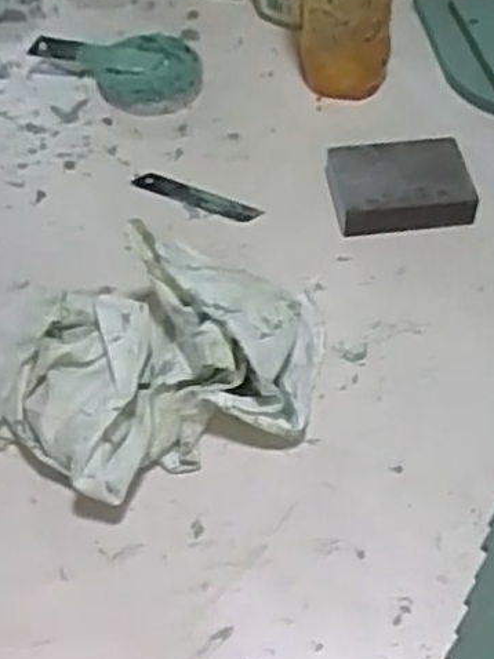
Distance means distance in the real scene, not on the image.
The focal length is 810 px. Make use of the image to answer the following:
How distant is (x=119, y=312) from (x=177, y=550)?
0.150m

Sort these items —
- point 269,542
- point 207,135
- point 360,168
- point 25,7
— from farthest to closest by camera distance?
1. point 25,7
2. point 207,135
3. point 360,168
4. point 269,542

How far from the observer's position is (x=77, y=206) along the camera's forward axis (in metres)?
0.635

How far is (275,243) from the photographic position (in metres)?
0.599

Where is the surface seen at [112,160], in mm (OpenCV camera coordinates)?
(-101, -127, 673)

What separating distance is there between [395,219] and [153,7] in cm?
32.3

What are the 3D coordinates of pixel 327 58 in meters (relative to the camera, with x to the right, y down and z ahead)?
(0.068, -0.213, 0.680)

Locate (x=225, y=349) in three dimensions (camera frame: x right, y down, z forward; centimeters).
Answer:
(-1.1, 1.3, 47.6)

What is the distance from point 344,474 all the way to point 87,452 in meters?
0.152

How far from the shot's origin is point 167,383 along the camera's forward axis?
0.490m

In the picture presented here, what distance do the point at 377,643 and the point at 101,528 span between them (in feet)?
0.570

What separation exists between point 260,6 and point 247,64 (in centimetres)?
7.8

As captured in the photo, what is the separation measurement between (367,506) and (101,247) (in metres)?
0.278

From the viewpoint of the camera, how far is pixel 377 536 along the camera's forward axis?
1.499 feet

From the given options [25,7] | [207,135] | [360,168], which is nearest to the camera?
[360,168]

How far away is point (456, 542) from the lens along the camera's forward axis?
451mm

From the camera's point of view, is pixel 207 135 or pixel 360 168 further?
pixel 207 135

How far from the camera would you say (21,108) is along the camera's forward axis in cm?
71.0

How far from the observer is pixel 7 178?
0.666 meters

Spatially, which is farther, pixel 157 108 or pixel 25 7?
pixel 25 7

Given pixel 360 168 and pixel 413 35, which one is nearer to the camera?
pixel 360 168

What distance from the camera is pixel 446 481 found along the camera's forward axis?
1.572 ft

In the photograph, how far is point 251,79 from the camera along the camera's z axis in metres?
0.733
